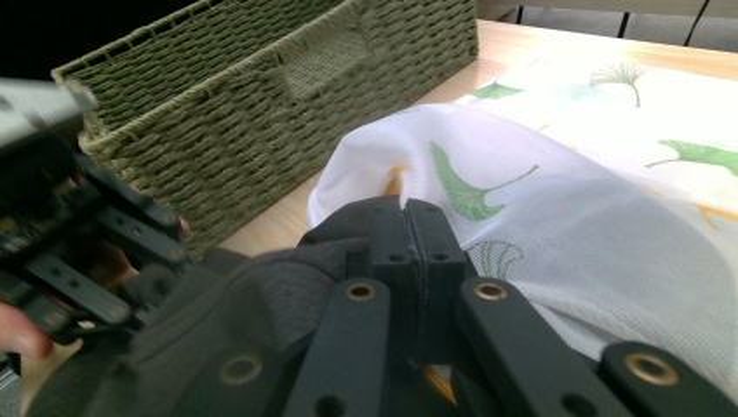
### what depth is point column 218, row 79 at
269 millimeters

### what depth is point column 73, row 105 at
145 millimeters

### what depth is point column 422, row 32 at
364 millimeters

